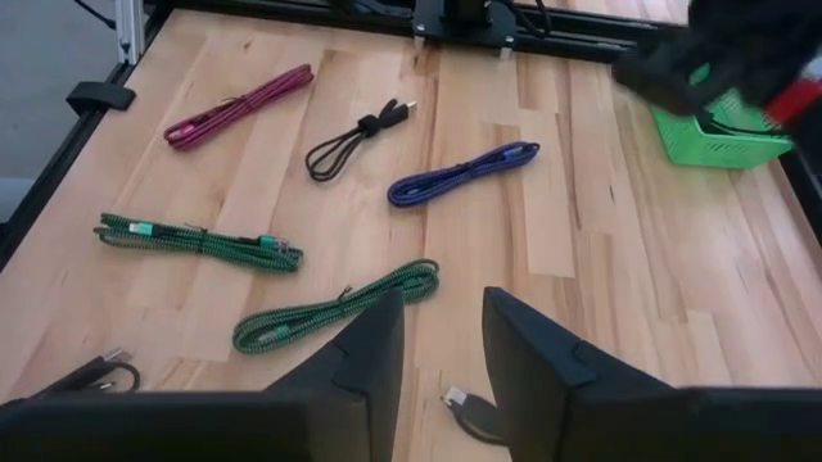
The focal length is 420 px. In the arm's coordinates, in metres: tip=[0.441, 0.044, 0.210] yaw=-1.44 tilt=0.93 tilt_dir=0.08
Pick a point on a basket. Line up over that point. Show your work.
Basket: at (698, 148)
Going straight down, the gripper lands at: (401, 428)
Gap right in the image ≈ 0.295 m
Gap up in the image ≈ 0.254 m
Image right, in the arm's axes = (cos(yaw), sin(yaw)) = (cos(-1.44), sin(-1.44)) = (0.130, -0.991)
Image up, in the arm's axes = (-sin(yaw), cos(yaw)) = (0.991, 0.130)
Move = gap right × image right + gap up × image up = 0.295 × (0.130, -0.991) + 0.254 × (0.991, 0.130) = (0.290, -0.259) m
Goal = tip + move = (0.441, 0.044) + (0.290, -0.259) = (0.731, -0.215) m
Length of the move = √(0.290² + (-0.259)²) = 0.389 m
Lined up to begin with (within 0.02 m)? 0.389 ≥ 0.02, so no
